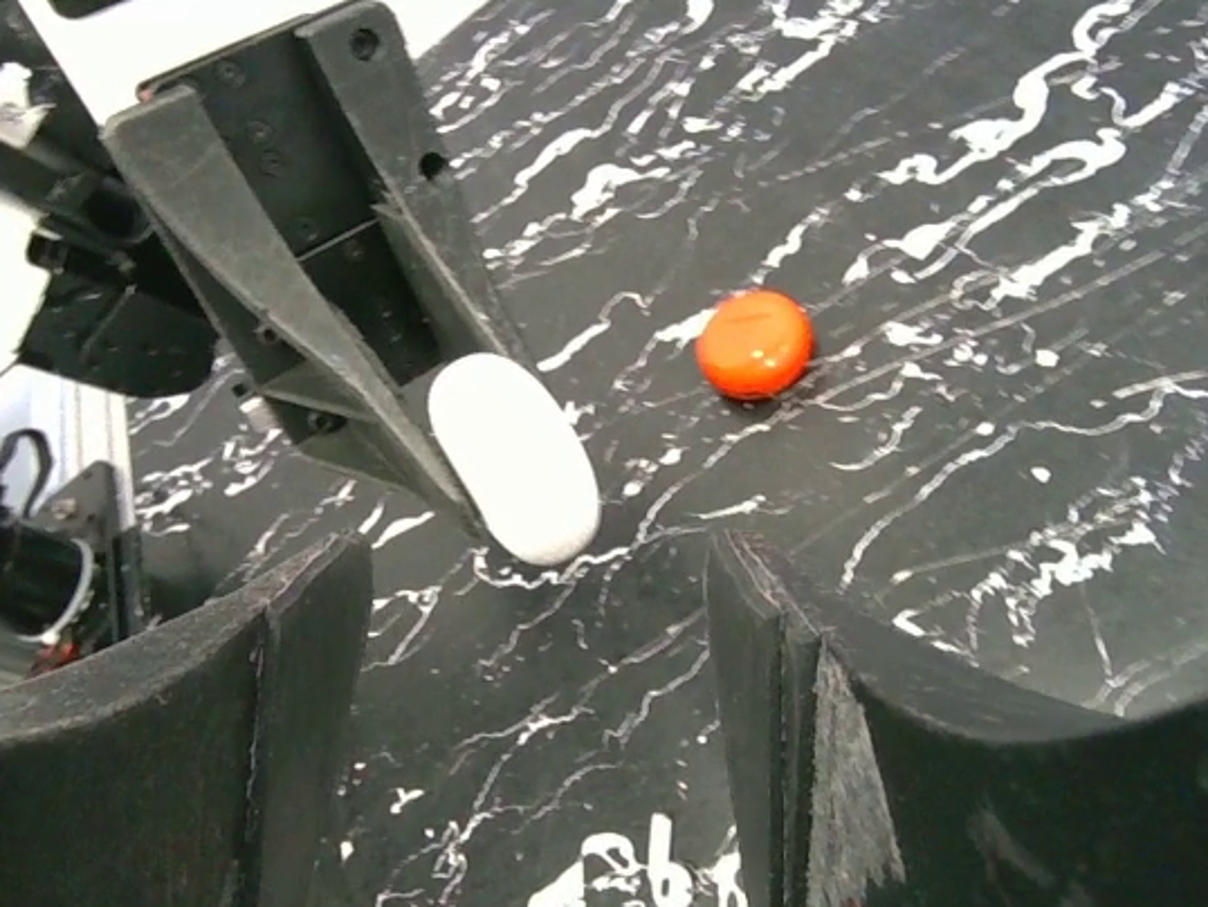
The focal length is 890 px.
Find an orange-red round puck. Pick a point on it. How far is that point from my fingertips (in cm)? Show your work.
Where the fingertips would meet: pixel (537, 545), depth ≈ 14.9 cm
Orange-red round puck: pixel (755, 342), depth ≈ 37.0 cm
Forward = object depth − fingertip depth = 37.0 − 14.9 = 22.1 cm
Right of the fingertips ≈ 7.9 cm
Down from the fingertips ≈ -6.0 cm
Distance = √(forward² + right² + down²) = √(22.1² + 7.9² + (-6.0)²) = 24.2 cm
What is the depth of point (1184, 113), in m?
0.353
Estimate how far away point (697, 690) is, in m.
0.336
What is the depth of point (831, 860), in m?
0.081
